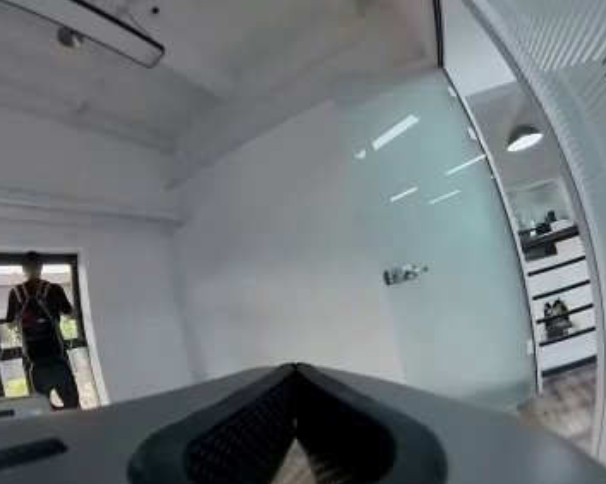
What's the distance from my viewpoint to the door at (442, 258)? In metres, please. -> 1.596
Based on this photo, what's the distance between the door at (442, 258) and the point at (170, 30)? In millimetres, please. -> 2881
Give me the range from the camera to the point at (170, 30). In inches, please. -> 68.9
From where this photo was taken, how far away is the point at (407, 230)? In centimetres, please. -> 173.0
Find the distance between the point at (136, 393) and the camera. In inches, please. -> 83.4
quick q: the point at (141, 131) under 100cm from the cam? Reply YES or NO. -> NO.
